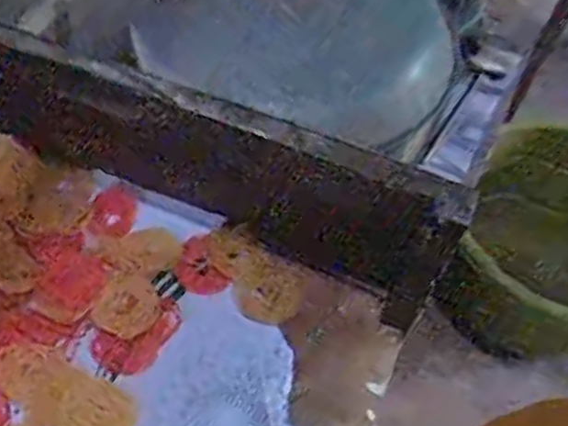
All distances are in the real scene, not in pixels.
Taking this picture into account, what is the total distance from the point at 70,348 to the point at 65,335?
1.3 centimetres

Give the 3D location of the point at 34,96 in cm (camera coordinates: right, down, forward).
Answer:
(-25.8, -12.1, 68.4)

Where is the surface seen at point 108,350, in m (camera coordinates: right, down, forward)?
(-0.167, 0.131, 0.640)

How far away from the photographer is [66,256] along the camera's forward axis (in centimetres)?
67.6

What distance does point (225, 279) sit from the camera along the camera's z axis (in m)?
0.70

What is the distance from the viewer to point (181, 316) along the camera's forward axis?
67.4 centimetres

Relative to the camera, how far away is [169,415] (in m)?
0.62

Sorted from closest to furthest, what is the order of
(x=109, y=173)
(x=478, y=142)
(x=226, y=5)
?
(x=109, y=173) → (x=226, y=5) → (x=478, y=142)

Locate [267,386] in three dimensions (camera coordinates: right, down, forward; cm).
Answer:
(-1.7, 16.1, 64.5)

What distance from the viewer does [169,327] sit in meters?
0.66

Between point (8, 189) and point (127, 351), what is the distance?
222 millimetres

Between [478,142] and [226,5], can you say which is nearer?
[226,5]

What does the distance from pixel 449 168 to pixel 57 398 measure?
0.84 m

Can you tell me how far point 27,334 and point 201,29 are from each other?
58.0 centimetres

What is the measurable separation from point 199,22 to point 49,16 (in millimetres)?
223

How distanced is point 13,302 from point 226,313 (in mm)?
209

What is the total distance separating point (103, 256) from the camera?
68.4 centimetres

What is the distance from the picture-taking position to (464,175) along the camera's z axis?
49.85 inches

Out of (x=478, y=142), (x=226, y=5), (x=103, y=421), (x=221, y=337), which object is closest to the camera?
(x=103, y=421)

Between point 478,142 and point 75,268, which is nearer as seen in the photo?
point 75,268

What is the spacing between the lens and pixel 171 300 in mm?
679

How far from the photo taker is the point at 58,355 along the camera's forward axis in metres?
0.63
